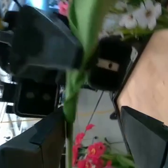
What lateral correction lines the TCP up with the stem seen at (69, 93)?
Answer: 19 mm left
